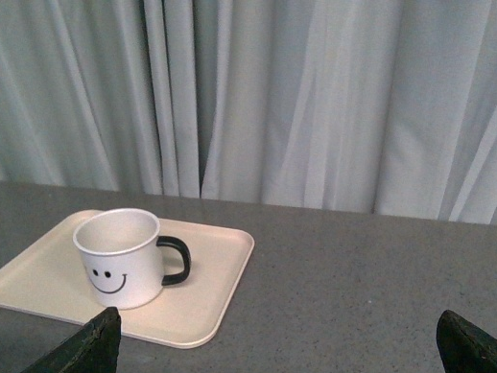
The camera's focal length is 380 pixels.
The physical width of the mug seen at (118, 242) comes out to four inches.
